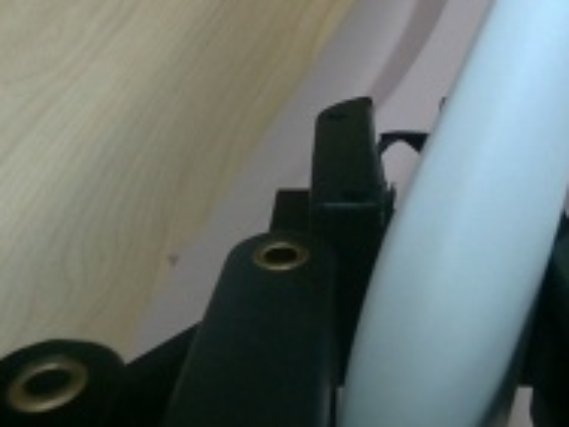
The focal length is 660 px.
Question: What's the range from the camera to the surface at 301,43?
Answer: ~35.6 cm

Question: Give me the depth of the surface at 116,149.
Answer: ~31.7 cm

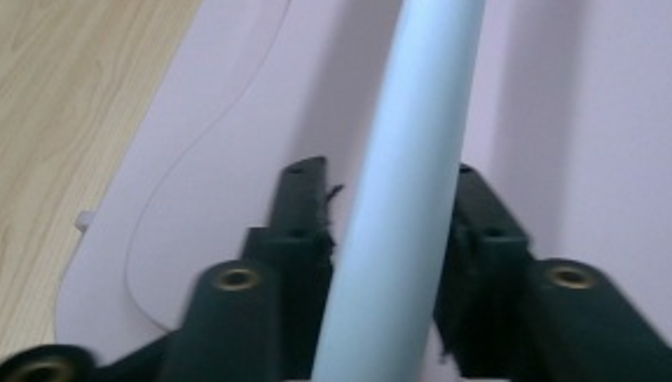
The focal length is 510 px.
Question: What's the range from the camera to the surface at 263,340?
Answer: ~6.3 cm

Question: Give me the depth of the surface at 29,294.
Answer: ~27.3 cm

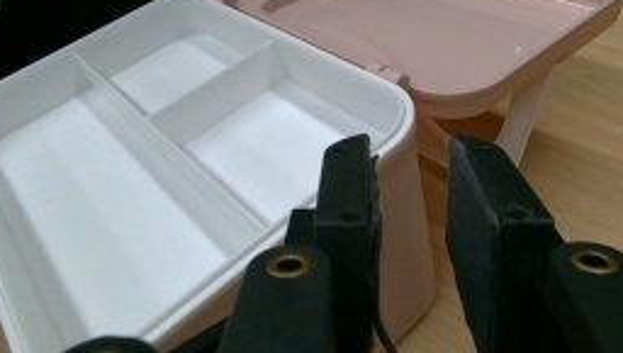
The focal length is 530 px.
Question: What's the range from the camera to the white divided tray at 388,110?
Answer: ~21.6 cm

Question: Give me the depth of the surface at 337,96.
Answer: ~24.6 cm

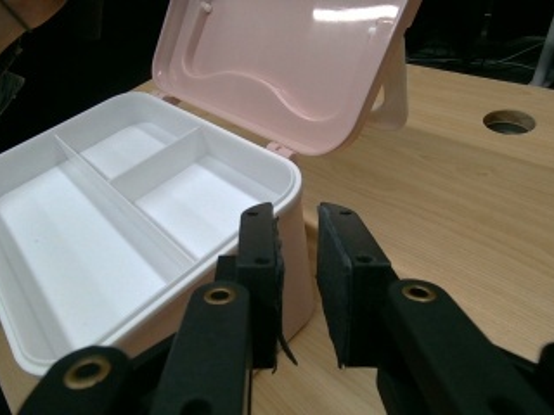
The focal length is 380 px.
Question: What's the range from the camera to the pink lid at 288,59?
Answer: ~29.0 cm

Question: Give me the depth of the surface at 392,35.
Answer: ~23.7 cm

